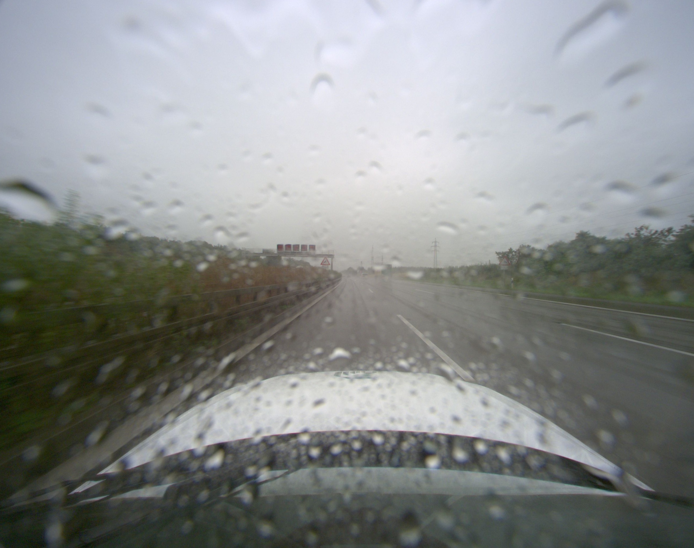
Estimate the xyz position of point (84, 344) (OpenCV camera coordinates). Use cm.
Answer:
(-303, 80, 294)

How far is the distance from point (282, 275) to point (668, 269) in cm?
2270

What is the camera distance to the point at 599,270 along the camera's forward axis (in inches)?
786

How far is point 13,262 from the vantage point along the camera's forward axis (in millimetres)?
2557

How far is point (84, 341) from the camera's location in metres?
2.95

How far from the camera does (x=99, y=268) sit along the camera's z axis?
3.20 meters

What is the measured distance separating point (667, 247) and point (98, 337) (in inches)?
1014

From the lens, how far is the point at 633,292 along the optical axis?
15752 millimetres

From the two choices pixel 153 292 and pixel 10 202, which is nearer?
pixel 10 202

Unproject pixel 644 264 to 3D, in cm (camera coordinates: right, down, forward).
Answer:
(1871, -49, 1662)

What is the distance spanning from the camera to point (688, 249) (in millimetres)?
15056

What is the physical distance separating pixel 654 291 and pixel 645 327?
12.0 meters

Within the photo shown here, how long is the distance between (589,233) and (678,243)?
21.7 feet

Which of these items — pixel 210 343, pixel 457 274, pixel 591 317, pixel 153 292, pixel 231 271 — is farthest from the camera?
pixel 457 274

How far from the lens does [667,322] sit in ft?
24.1

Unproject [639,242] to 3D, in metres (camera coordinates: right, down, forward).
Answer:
(20.47, -2.10, 18.48)

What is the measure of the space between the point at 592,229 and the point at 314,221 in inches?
1034

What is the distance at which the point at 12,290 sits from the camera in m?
2.54

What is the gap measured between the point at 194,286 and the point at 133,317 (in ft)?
3.88

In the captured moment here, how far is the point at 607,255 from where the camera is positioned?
2017 cm

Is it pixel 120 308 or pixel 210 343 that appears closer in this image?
pixel 120 308

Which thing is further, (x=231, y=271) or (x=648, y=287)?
(x=648, y=287)

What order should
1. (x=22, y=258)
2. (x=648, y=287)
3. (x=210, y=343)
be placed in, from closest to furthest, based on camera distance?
(x=22, y=258), (x=210, y=343), (x=648, y=287)
